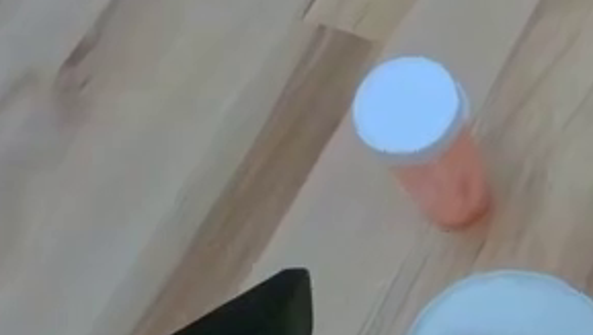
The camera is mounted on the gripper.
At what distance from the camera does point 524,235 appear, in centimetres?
19.3 cm.
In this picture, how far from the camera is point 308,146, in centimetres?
23.8 cm.
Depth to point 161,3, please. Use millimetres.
297 mm.
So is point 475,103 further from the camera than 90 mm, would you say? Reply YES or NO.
YES.
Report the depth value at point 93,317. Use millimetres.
245 mm.
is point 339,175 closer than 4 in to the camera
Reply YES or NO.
NO.
